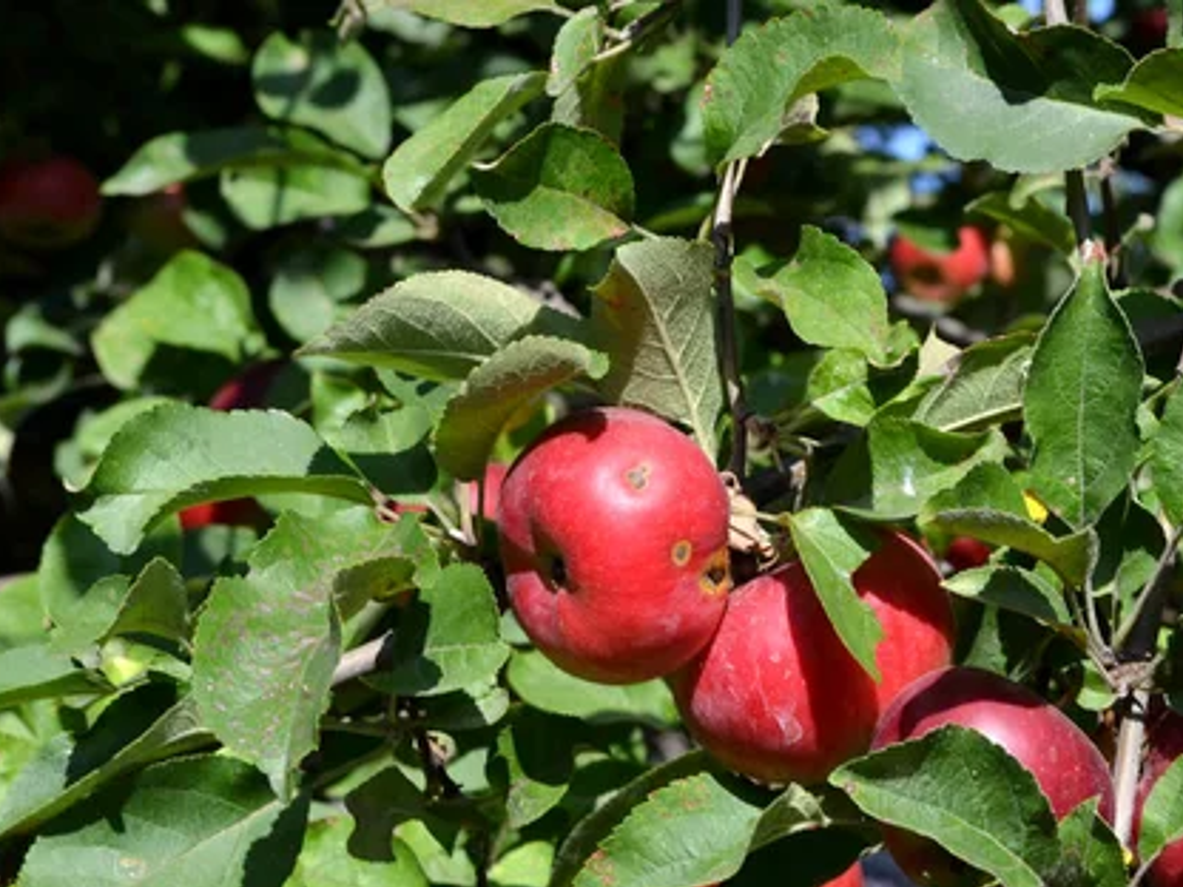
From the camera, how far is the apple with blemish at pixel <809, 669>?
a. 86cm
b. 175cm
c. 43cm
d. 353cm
a. 86cm
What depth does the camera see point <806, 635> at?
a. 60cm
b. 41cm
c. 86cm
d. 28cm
c. 86cm
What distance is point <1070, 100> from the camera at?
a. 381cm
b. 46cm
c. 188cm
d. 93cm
d. 93cm
